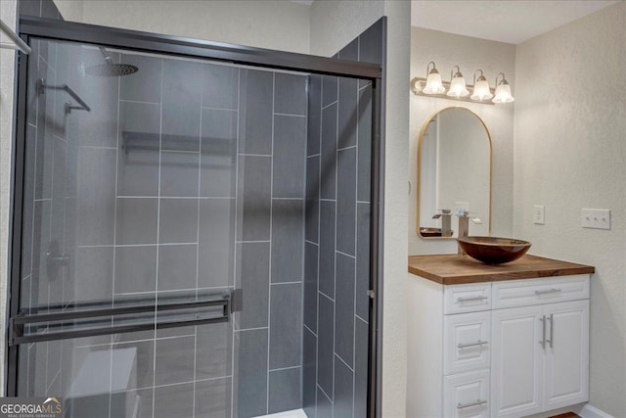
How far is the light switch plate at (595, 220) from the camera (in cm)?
230.1
